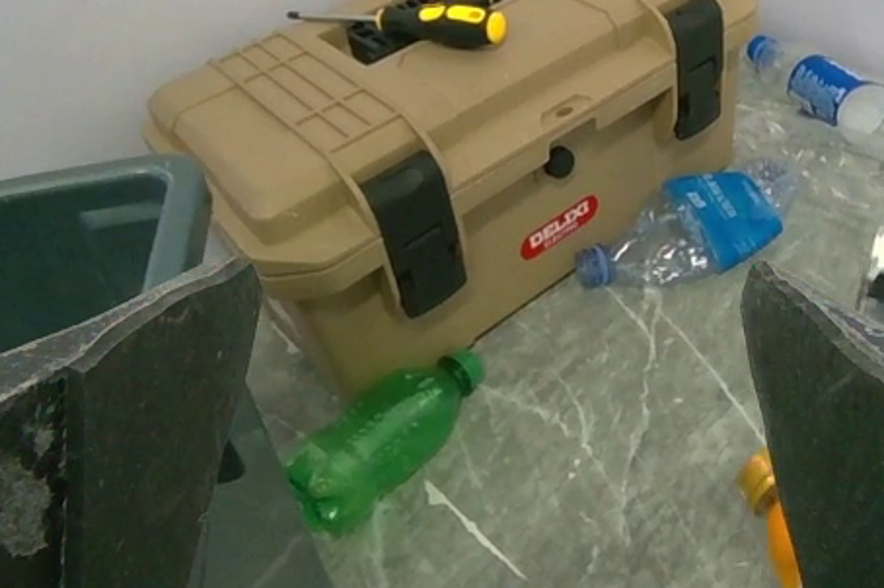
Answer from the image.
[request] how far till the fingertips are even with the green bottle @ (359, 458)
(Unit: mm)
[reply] 116
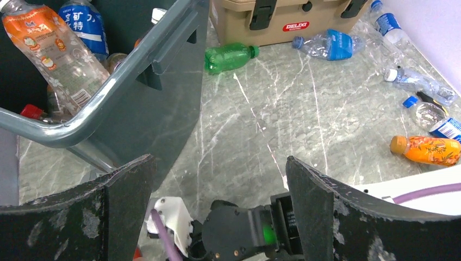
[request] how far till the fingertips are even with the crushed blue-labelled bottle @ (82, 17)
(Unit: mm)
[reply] 275
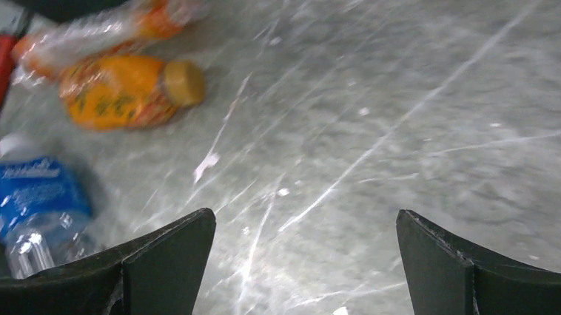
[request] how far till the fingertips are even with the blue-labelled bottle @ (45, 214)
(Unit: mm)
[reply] 73
